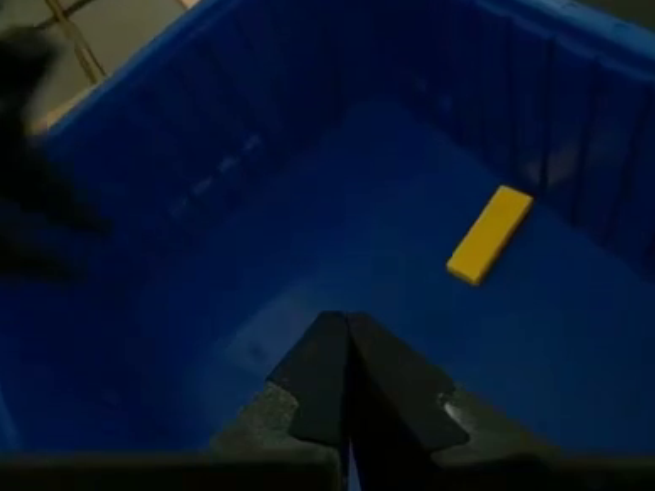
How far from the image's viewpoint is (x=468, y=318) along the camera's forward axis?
1.498 ft

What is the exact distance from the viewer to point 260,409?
6.7 cm

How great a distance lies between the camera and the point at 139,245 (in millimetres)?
530

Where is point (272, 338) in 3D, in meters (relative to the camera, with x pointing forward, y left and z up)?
(0.499, 0.051, -0.085)

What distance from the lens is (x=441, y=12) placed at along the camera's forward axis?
0.395m

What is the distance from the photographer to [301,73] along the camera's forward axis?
20.55 inches

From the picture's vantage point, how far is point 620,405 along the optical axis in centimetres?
39.4

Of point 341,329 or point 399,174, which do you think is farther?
point 399,174

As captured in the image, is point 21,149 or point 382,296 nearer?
point 21,149

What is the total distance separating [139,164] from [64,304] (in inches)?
6.01

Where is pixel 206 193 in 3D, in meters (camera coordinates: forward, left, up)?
(0.540, 0.121, 0.052)

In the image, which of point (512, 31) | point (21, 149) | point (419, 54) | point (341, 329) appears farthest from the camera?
point (419, 54)

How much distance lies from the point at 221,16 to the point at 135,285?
11.10 inches

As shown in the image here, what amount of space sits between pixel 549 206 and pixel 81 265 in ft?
1.379

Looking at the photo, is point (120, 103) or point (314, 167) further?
point (314, 167)

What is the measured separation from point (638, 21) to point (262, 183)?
395mm

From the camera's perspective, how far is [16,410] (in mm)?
327

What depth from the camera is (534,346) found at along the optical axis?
1.412 feet

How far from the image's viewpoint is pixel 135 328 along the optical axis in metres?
0.541

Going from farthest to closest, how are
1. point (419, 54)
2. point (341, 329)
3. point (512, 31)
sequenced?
point (419, 54) → point (512, 31) → point (341, 329)

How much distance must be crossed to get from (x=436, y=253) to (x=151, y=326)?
286 millimetres

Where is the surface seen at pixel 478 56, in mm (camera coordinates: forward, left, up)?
(396, -107, 136)

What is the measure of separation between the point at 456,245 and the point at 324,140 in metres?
0.188
